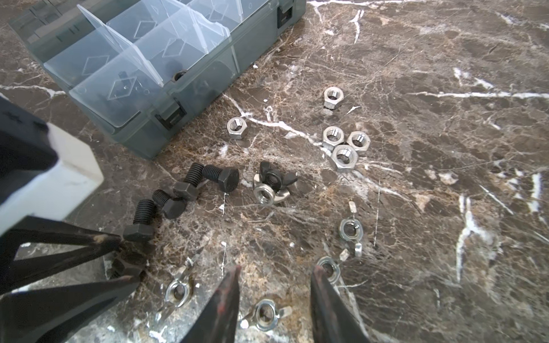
Which side of the silver nut seen at 334,97 is its far side from the gripper, left or right, as the camera sees it?
right
If the image were rotated 180 degrees in its own plane, which side of the stray nut seen at 237,126 would the silver nut seen at 334,97 be on, right or left?
left
